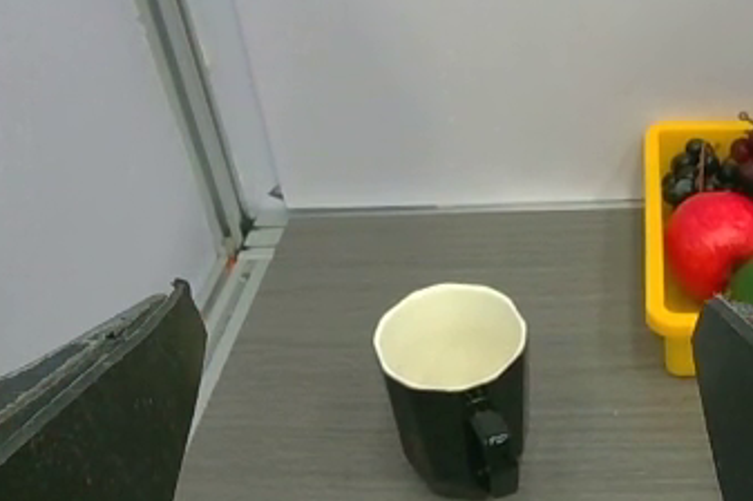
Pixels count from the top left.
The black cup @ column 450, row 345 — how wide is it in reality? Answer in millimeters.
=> 75 mm.
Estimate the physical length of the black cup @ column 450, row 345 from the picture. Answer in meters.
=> 0.121 m.
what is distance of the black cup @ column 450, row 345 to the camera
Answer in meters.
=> 0.519 m.
